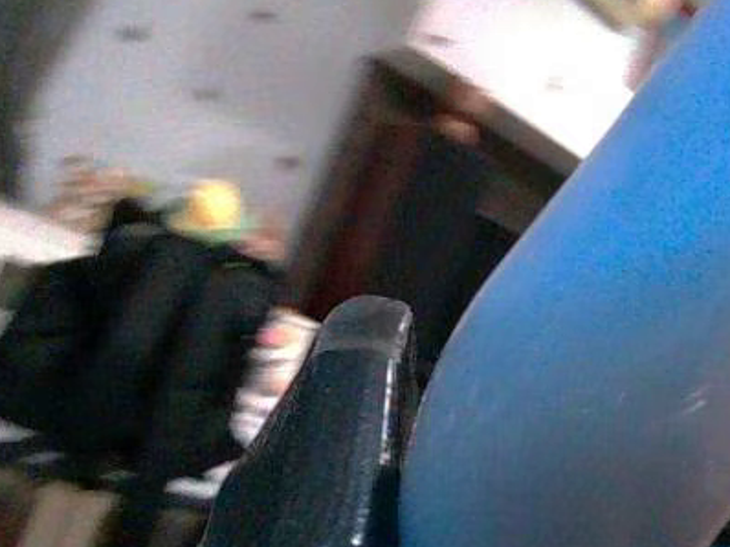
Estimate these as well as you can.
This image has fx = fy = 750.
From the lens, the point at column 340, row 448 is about 6.1 cm away.
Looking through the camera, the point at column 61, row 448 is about 77.1 cm away.
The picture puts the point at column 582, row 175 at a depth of 6.6 cm.
